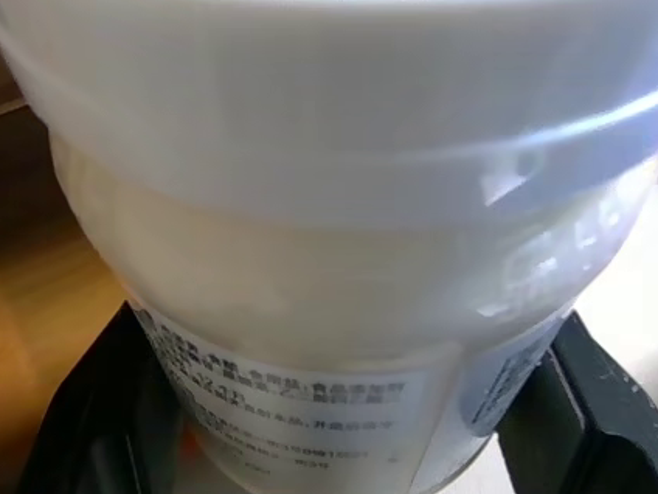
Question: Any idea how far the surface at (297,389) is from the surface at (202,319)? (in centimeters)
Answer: Roughly 1.2 centimeters in a straight line.

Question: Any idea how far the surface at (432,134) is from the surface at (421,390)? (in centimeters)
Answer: Roughly 2.9 centimeters in a straight line.

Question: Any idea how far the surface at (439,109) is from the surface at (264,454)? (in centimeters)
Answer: Roughly 4.8 centimeters in a straight line.

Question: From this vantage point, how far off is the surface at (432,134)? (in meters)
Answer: The surface at (432,134) sits about 0.045 meters away.

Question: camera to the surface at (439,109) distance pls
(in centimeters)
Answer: Looks like 4.4 centimeters.

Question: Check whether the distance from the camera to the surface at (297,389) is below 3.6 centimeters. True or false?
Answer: False.

